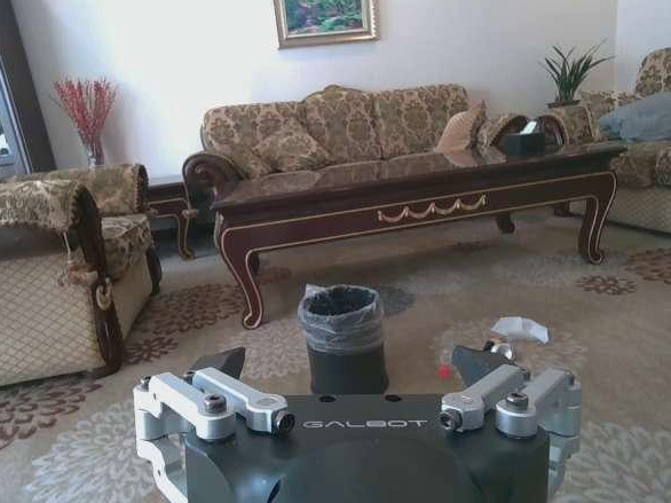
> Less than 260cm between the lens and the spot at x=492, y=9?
No
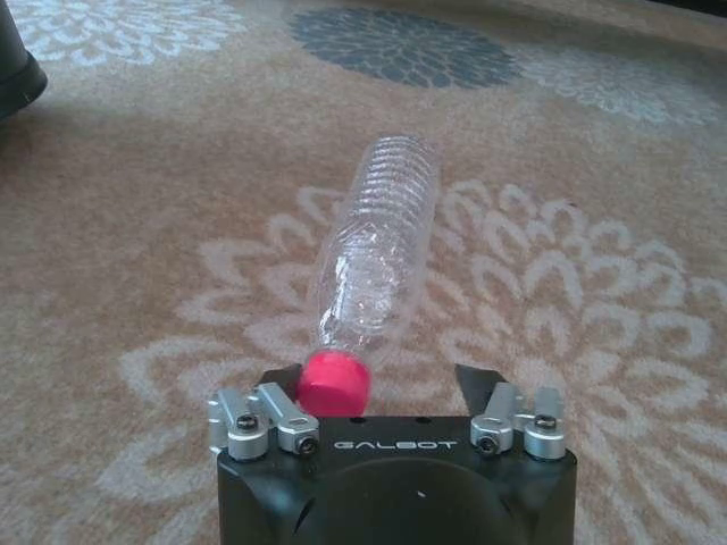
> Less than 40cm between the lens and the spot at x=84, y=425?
Yes
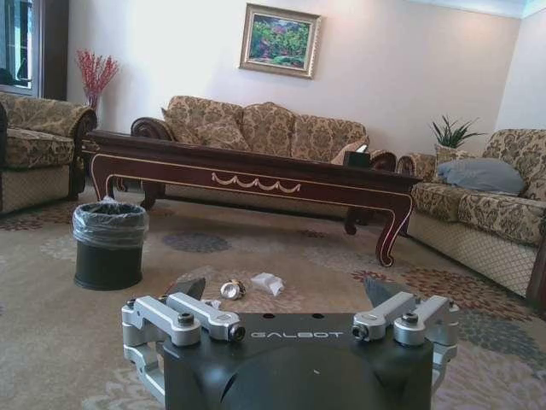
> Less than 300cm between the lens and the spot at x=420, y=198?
Yes
